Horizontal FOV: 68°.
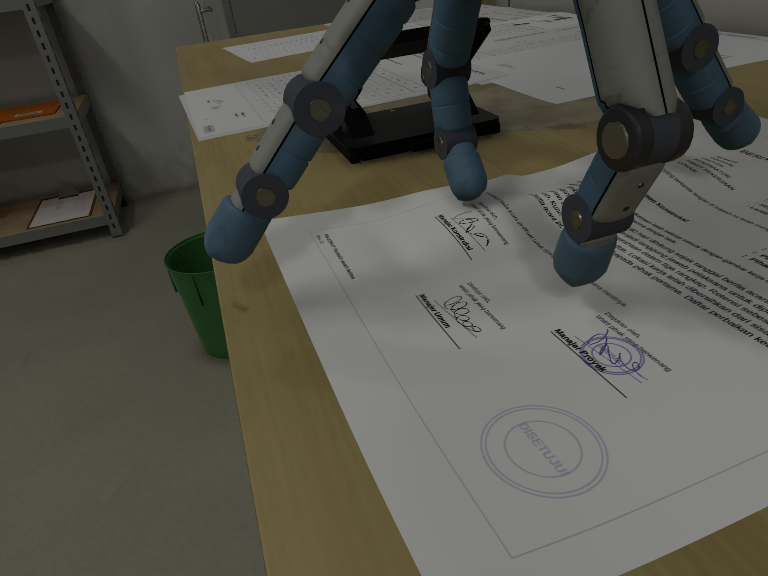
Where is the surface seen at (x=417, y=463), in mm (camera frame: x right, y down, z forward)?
(9, 47, 153)

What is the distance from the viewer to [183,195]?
252.2cm

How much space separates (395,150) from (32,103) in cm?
238.6

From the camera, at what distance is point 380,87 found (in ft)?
1.840

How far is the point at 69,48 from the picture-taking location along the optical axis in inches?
84.53

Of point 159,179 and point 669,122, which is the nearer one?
point 669,122

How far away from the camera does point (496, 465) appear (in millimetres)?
151

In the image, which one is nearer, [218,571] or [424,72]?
[424,72]

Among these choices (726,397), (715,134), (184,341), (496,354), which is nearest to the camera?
(726,397)

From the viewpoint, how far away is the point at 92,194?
2348 mm

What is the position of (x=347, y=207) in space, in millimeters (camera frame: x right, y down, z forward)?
(-20, -45, 315)

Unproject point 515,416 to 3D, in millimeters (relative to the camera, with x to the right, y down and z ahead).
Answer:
(39, 38, 167)

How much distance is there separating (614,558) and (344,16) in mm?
165

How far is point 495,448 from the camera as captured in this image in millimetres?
157

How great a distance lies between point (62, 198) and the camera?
2341 millimetres

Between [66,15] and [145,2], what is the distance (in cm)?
29.0

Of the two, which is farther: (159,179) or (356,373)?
(159,179)

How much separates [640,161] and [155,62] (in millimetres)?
2529

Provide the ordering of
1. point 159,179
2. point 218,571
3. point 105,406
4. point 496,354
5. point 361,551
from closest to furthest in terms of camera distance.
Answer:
1. point 361,551
2. point 496,354
3. point 218,571
4. point 105,406
5. point 159,179

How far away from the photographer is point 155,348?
153.1cm

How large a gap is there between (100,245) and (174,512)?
4.631 feet

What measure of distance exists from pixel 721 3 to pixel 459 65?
1.754 feet

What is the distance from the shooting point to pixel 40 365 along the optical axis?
59.80 inches
